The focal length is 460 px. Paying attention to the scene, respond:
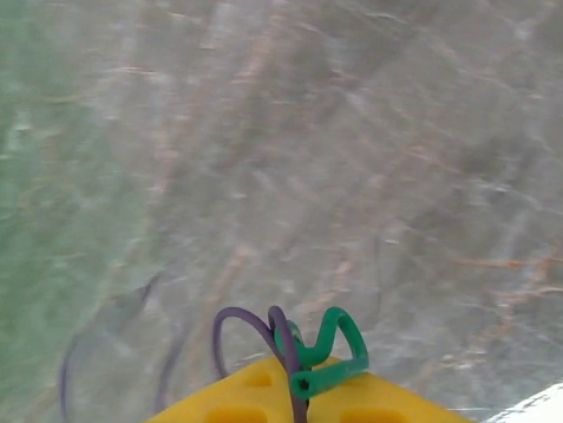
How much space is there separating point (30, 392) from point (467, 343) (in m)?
0.224

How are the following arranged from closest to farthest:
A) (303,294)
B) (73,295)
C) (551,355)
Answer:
(551,355) → (303,294) → (73,295)

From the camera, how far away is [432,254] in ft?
0.525

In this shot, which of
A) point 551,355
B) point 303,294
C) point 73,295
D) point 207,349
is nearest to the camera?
point 551,355

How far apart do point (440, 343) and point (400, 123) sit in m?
0.079

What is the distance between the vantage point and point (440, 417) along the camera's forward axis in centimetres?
6.7

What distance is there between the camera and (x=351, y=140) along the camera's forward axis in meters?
0.169

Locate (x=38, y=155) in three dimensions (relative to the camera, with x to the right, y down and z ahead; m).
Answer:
(-0.121, -0.028, 0.235)

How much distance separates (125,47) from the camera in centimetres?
20.8

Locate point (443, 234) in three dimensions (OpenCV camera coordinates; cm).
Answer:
(5.7, 0.8, 15.8)

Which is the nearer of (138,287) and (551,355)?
(551,355)

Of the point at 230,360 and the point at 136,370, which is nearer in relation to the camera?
the point at 230,360

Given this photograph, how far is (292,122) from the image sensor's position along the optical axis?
17.8 centimetres

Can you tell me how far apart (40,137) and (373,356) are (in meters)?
0.188

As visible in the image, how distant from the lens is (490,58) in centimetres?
14.8

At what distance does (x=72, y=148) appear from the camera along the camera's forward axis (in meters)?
0.225

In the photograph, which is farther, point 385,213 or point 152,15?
point 152,15

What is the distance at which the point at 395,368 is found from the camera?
6.64 inches

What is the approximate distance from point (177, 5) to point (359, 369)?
0.171 metres

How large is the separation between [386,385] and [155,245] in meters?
0.151

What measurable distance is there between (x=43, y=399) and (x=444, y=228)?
0.726ft

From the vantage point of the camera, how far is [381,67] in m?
0.163

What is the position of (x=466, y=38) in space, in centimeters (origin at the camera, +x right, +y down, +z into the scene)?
(6.2, -5.8, 15.0)
